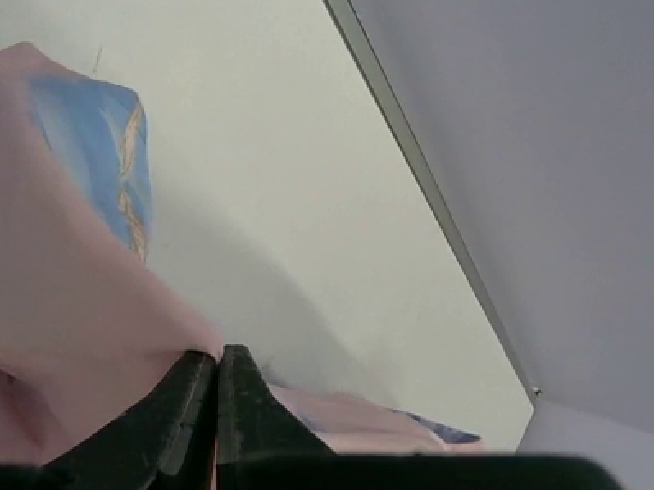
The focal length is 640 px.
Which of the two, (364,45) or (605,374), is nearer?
(364,45)

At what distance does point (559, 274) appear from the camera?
77.6 cm

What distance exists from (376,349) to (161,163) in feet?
1.116

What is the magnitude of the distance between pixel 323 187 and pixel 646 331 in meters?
0.451

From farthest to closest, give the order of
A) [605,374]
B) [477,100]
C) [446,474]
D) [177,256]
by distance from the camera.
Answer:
[605,374] → [477,100] → [177,256] → [446,474]

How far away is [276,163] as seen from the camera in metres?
0.528

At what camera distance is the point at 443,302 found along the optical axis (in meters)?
0.781

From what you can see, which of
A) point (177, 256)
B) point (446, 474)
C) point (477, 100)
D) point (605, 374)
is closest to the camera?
point (446, 474)

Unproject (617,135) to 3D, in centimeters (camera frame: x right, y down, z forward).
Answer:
(23.5, -8.9, 56.2)

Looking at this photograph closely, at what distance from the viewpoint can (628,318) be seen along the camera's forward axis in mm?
782

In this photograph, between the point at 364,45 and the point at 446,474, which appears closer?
the point at 446,474

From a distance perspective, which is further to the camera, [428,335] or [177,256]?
[428,335]

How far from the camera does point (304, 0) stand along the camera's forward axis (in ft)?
1.724

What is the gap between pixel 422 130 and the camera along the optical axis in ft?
2.231

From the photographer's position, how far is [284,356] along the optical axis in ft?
1.873

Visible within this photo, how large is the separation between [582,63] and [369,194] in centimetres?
21.0

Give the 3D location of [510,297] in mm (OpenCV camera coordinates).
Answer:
(239, 70, 879)

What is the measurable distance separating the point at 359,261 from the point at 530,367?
1.708 ft

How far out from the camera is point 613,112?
1.786 ft

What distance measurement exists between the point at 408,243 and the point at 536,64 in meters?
0.228

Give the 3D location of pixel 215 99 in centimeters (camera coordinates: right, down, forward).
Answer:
(-8.2, -10.7, 46.9)

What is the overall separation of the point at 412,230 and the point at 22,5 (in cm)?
45.6

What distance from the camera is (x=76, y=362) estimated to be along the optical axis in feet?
0.636
